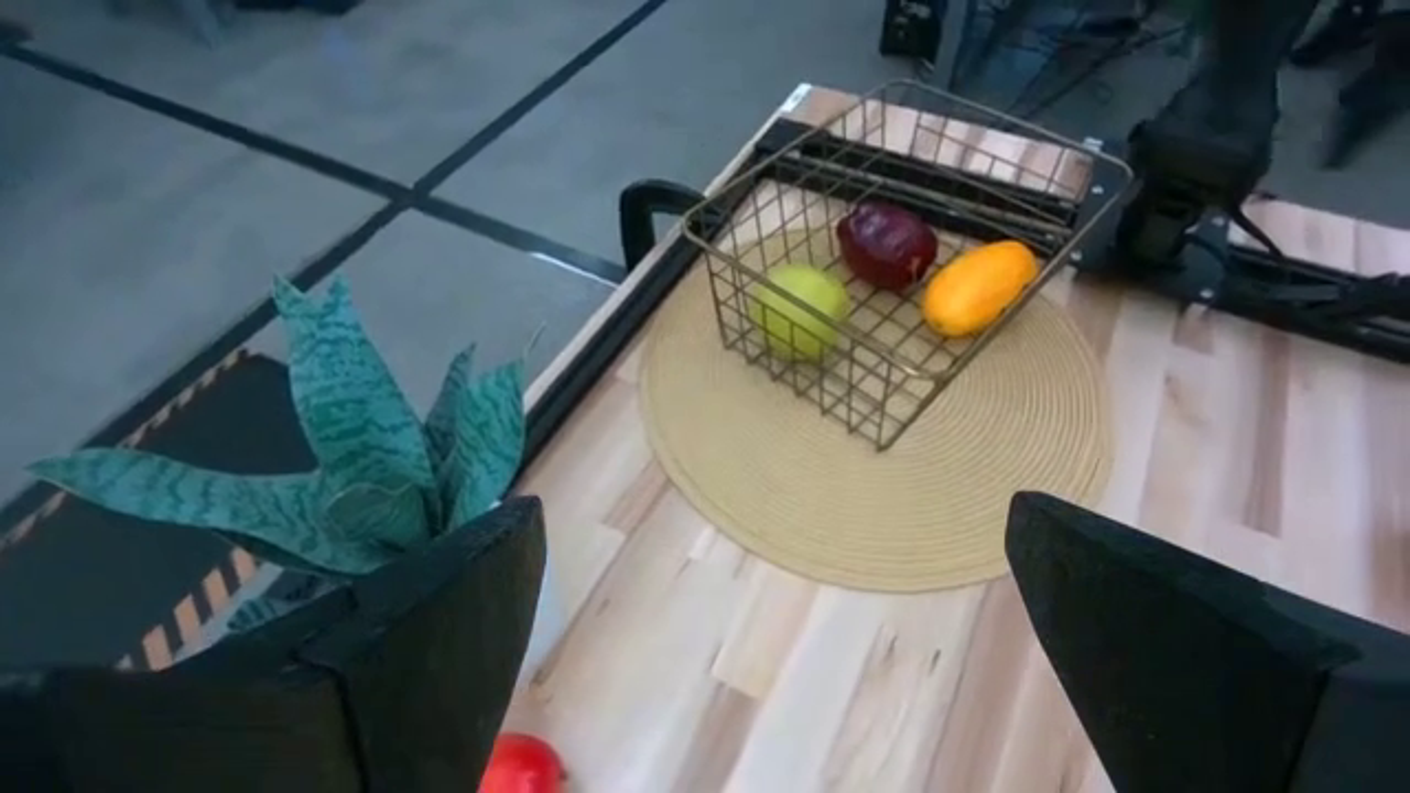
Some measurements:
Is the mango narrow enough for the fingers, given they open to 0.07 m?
yes
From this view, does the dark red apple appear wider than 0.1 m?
no
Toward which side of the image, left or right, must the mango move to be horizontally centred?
left
